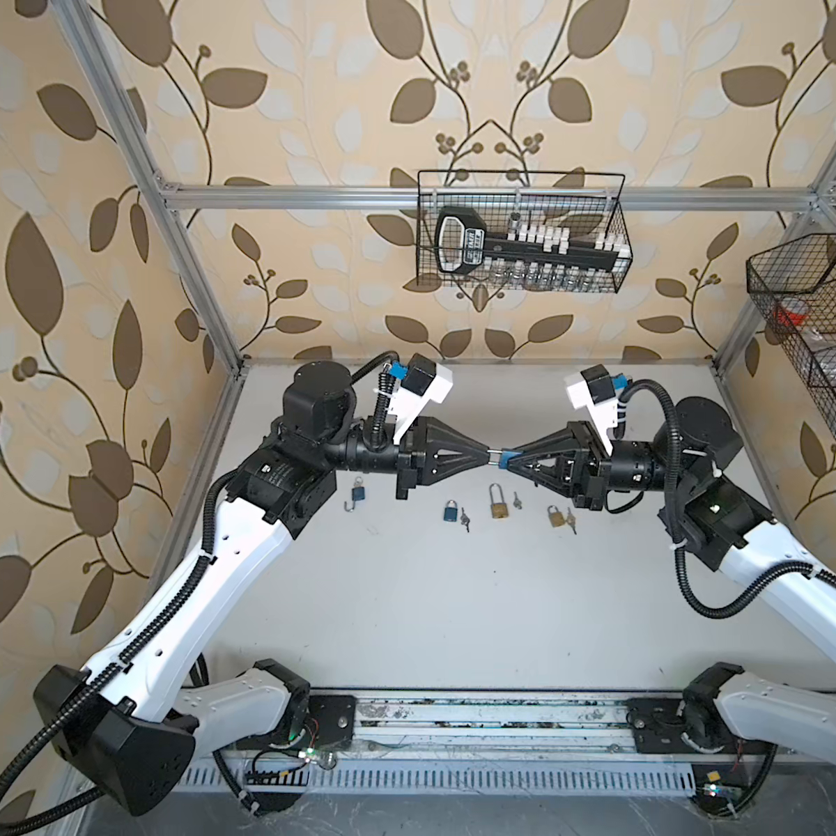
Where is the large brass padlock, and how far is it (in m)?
(499, 509), 0.978 m
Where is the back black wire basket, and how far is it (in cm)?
(509, 231), 83.3 cm
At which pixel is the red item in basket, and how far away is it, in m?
(793, 311), 0.893 m
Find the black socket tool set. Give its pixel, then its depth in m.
(529, 253), 0.847 m
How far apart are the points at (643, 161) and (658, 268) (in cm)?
23.6
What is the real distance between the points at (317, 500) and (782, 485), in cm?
100.0
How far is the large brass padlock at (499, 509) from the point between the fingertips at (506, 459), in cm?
41.6
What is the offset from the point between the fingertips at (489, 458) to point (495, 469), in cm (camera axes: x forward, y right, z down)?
0.4, 0.7, 1.3
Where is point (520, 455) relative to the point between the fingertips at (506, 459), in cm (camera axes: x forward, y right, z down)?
-1.2, 1.3, -0.6
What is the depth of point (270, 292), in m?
1.123
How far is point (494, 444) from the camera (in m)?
0.582
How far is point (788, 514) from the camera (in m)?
1.026
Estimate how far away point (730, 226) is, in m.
0.996
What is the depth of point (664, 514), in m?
0.554
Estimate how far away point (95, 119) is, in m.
0.807
